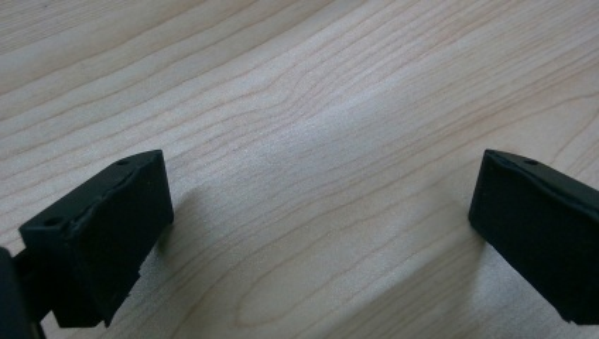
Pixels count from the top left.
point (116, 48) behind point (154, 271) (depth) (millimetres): 31
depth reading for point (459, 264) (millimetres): 94
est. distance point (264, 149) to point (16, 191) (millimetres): 84
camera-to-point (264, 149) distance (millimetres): 108
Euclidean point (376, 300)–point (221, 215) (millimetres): 54
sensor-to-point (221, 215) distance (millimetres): 99
